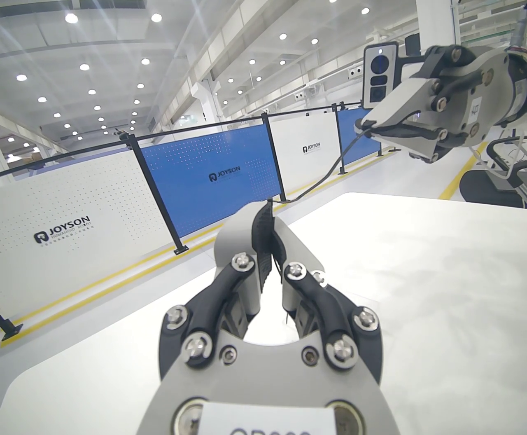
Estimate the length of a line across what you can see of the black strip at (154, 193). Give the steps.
Actual span ~ 117.6 cm
Endpoints: (128, 137), (182, 252)
Apparent span = sqrt((182 - 128)**2 + (252 - 137)**2) = 127 px
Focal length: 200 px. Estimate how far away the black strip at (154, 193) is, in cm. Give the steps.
Depth = focal length * actual span / apparent span = 200 * 117.6 / 127 = 185.2 cm
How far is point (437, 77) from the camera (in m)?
0.121
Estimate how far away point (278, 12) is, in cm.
369.4
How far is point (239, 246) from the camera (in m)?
0.099
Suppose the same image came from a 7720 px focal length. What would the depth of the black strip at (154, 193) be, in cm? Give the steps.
Depth = focal length * actual span / apparent span = 7720 * 117.6 / 127 = 7148.6 cm
